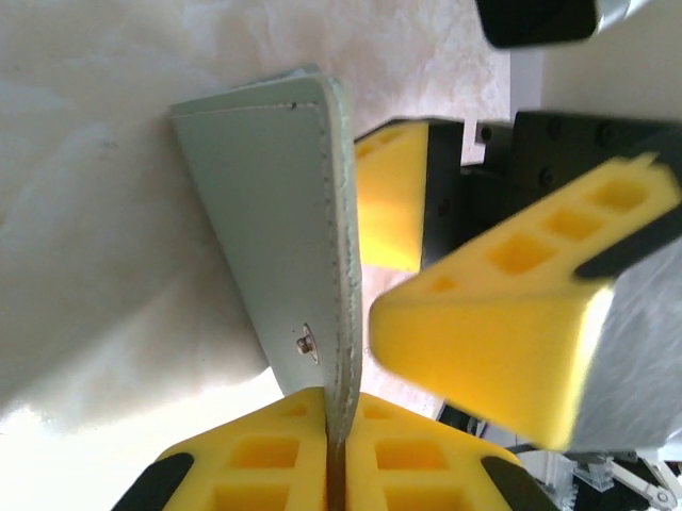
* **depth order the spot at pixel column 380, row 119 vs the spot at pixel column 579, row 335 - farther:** spot at pixel column 380, row 119
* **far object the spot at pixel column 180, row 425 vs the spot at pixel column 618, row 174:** spot at pixel column 180, row 425
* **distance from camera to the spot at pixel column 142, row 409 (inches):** 4.7
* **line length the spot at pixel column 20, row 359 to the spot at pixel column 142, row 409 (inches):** 1.5
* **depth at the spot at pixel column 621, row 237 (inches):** 2.7
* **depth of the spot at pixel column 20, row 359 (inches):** 3.6
